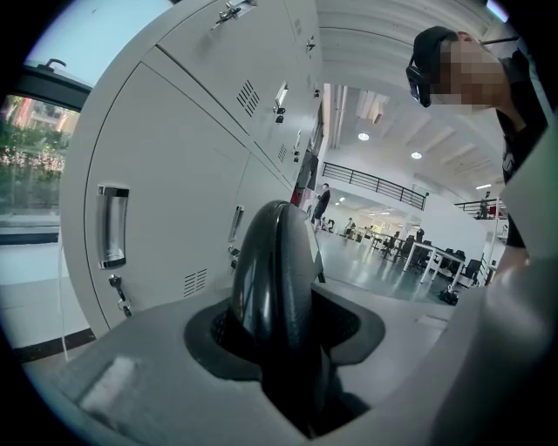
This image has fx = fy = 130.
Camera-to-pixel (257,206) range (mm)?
443
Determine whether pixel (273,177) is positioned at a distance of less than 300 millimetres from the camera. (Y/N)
N
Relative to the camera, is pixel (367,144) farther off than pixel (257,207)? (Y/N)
Y
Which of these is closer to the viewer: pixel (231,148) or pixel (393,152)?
pixel (231,148)
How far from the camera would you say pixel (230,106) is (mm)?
193
